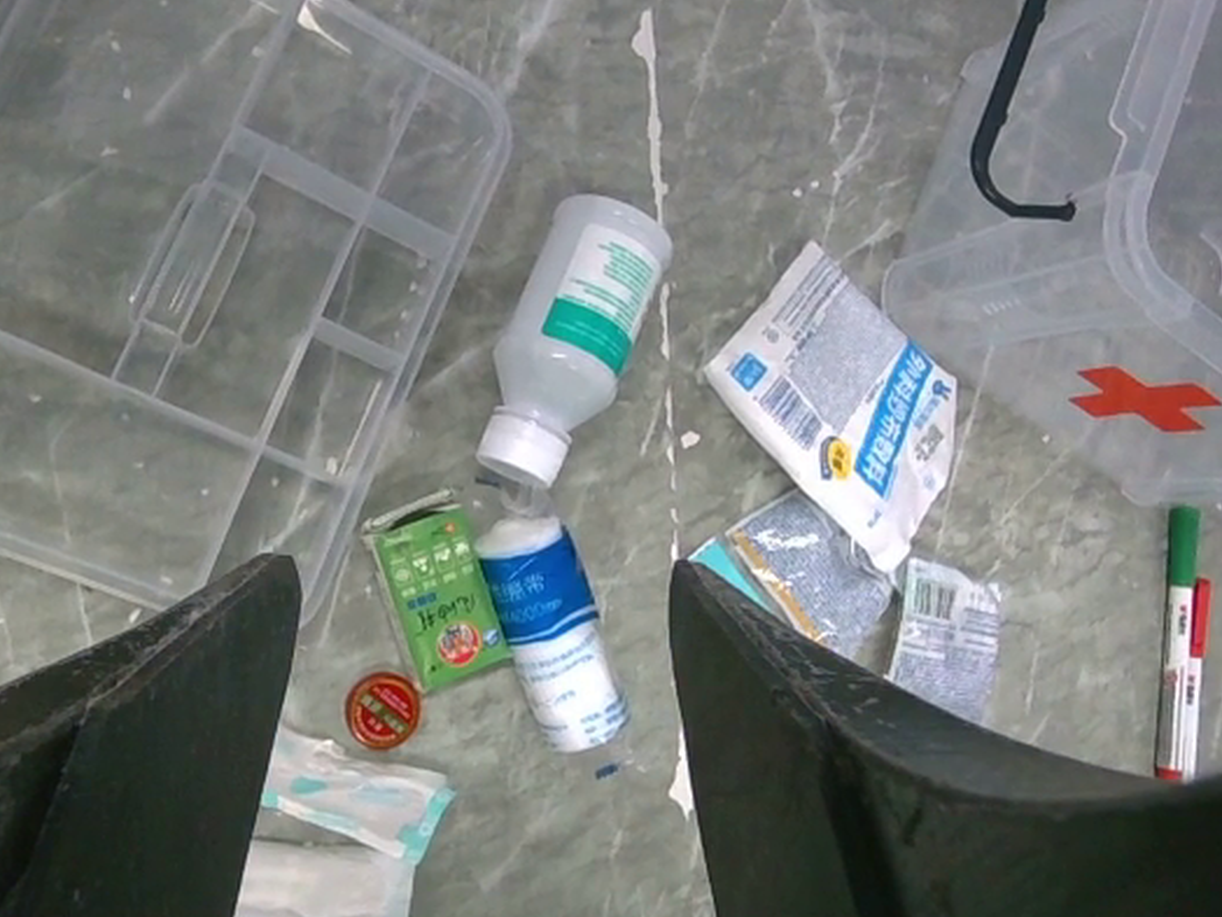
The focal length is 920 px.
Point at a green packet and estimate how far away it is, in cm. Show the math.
Location: (434, 584)
Edges: (406, 505), (468, 674)
Apparent size = √((468 − 406)² + (674 − 505)²) = 180 px
Real size ≈ 6.1 cm
Depth = focal length × real size ÷ apparent size = 920 × 6.1 ÷ 180 = 31.2 cm
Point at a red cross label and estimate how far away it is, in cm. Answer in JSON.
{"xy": [1164, 404], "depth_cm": 35.9}
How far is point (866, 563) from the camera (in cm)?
36.1
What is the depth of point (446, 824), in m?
0.331
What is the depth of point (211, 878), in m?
0.107
